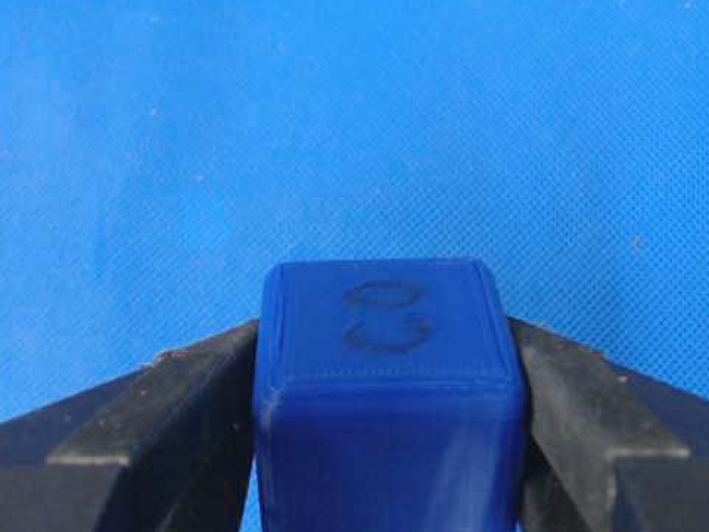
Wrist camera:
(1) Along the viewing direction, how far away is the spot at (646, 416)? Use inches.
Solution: I'd say 3.9 inches.
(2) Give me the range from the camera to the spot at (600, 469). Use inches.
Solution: 3.7 inches or so.
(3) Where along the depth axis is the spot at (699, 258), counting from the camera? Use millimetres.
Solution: Its depth is about 207 millimetres.
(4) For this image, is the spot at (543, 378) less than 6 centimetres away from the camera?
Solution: no
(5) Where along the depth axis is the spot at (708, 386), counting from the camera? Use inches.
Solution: I'd say 7.8 inches.
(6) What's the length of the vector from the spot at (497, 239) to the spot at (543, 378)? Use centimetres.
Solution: approx 9.4 centimetres
